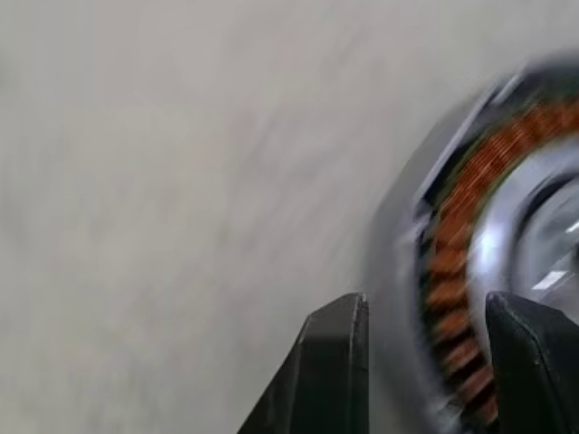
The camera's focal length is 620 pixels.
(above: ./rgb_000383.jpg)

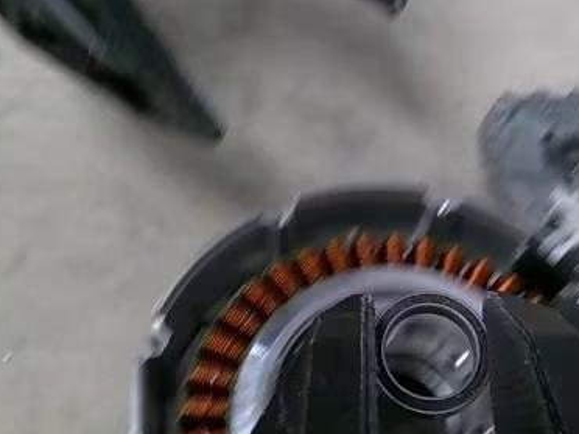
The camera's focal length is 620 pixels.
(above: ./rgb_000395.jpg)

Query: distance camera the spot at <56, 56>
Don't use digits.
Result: Twelve centimetres
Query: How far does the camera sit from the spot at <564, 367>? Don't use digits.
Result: Seven centimetres
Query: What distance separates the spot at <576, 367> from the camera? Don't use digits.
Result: Seven centimetres
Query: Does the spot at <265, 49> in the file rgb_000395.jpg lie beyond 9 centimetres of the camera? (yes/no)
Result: Yes
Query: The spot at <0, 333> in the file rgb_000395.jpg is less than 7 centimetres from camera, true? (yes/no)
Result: No
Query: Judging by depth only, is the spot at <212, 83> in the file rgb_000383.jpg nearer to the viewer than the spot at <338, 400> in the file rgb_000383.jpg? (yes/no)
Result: No
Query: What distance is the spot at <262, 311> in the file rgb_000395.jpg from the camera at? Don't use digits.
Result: Eleven centimetres
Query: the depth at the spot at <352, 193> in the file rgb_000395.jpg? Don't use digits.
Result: Twelve centimetres
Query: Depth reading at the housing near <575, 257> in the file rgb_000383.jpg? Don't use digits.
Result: Twelve centimetres
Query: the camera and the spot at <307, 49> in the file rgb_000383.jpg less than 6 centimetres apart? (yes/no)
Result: No
